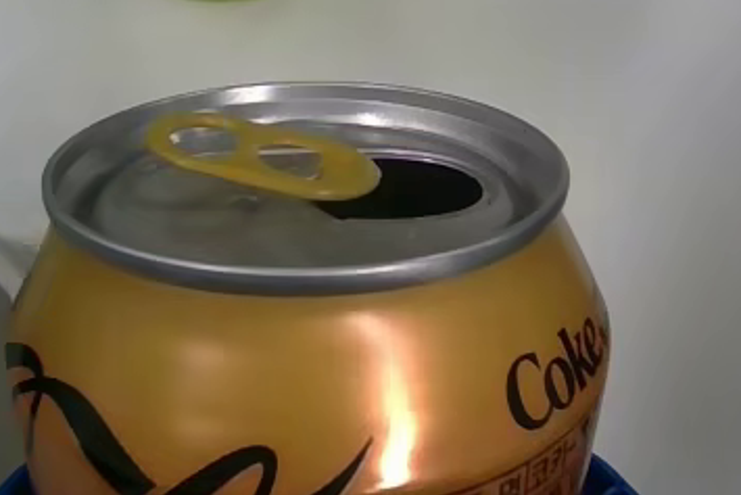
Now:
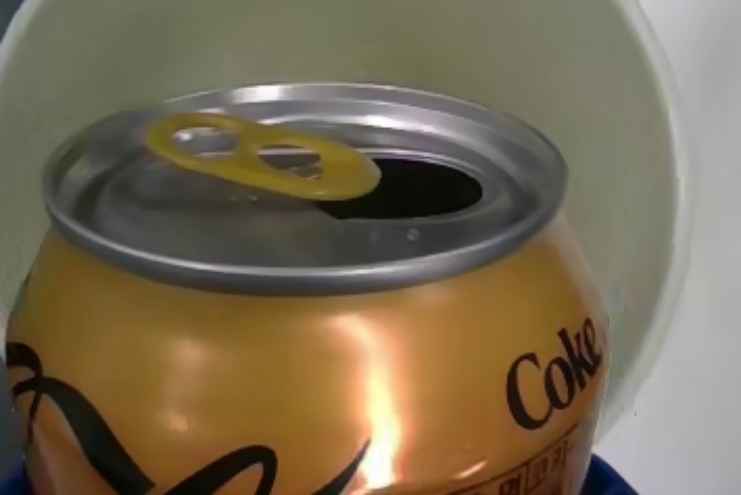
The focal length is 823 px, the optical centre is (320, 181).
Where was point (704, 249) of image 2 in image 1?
out of view
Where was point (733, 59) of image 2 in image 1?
out of view
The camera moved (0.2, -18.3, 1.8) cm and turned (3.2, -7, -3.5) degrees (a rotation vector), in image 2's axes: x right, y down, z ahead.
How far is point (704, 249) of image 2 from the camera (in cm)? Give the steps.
In image 1: out of view, so can't triangulate
Estimated depth ≈ 46.6 cm
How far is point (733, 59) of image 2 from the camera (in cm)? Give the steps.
In image 1: out of view, so can't triangulate
Estimated depth ≈ 48.1 cm
